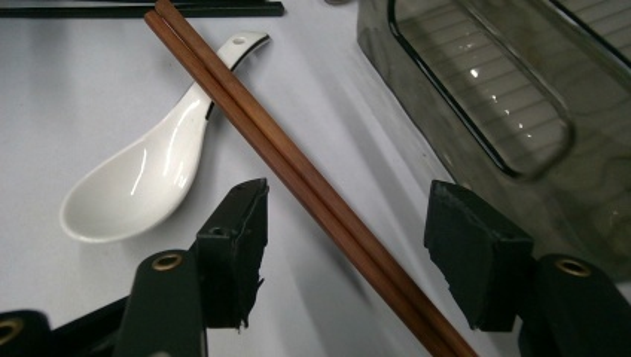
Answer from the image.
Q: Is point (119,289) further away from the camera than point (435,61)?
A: No.
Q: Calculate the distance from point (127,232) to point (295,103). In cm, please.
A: 9.3 cm.
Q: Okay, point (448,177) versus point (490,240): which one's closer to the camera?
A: Point (490,240).
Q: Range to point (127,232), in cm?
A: 11.4 cm.
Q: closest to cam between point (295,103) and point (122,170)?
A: Point (122,170).
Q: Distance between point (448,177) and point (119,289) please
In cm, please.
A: 14.0 cm.
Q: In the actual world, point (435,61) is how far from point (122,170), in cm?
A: 15.6 cm.
